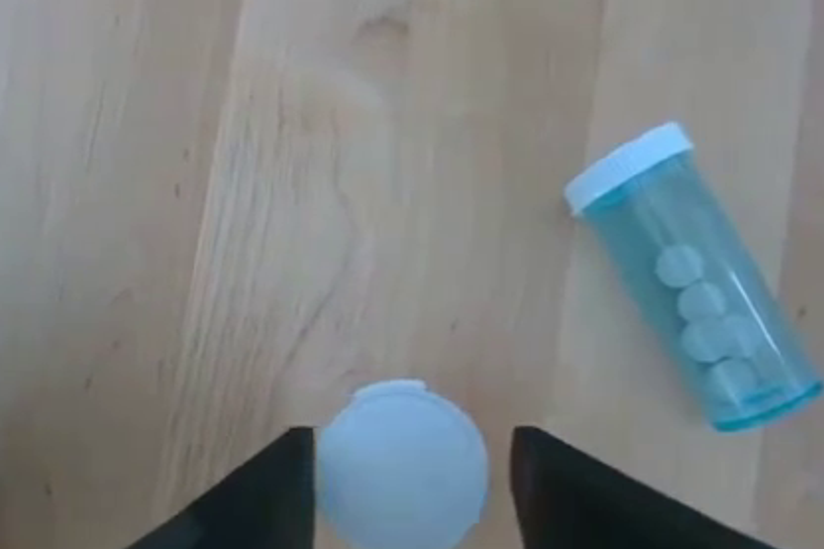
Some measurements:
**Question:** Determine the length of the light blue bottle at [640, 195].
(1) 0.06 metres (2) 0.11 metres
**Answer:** (1)

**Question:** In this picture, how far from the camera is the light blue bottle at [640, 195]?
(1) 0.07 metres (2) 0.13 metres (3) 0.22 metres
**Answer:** (2)

